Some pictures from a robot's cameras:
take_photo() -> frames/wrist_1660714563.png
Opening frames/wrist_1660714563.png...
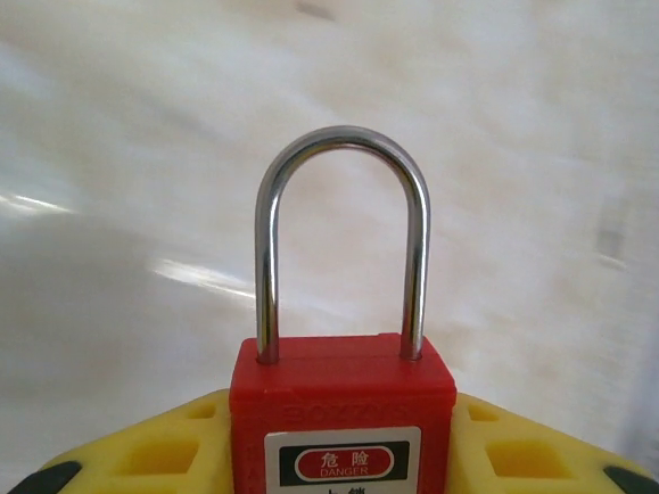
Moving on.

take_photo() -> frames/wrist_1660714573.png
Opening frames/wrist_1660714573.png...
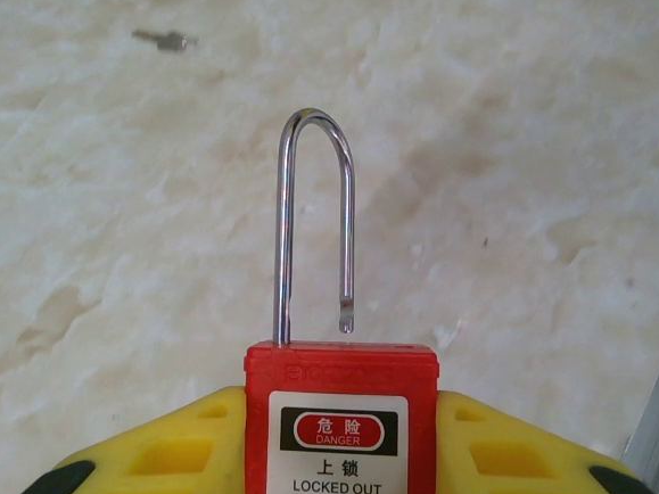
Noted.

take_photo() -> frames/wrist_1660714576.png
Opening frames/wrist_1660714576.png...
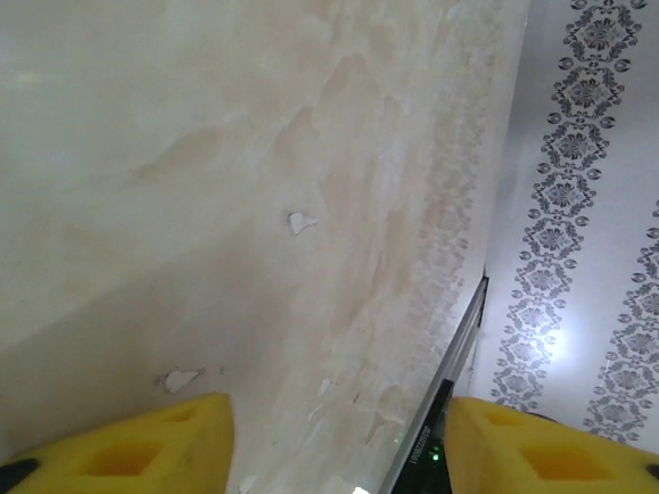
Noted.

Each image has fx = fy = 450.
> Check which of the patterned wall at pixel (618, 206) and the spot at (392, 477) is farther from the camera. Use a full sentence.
Out of the patterned wall at pixel (618, 206) and the spot at (392, 477), the one further from the camera is the patterned wall at pixel (618, 206).
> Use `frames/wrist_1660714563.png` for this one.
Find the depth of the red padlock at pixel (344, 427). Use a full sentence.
The depth of the red padlock at pixel (344, 427) is 8 centimetres.
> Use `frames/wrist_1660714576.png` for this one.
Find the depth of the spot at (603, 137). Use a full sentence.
The camera is separated from the spot at (603, 137) by 50 centimetres.
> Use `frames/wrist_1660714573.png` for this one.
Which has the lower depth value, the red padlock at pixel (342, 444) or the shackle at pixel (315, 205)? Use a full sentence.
Looking at the red padlock at pixel (342, 444) and the shackle at pixel (315, 205), the camera sits closer to the red padlock.
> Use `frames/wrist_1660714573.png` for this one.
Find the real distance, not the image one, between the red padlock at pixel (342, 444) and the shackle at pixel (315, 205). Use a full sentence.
The actual distance between the red padlock at pixel (342, 444) and the shackle at pixel (315, 205) is close to 22 centimetres.
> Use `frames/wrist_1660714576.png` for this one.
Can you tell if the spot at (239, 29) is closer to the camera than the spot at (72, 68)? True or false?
False.
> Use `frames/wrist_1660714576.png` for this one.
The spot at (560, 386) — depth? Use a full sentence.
The estimated depth of the spot at (560, 386) from the camera is 64 centimetres.
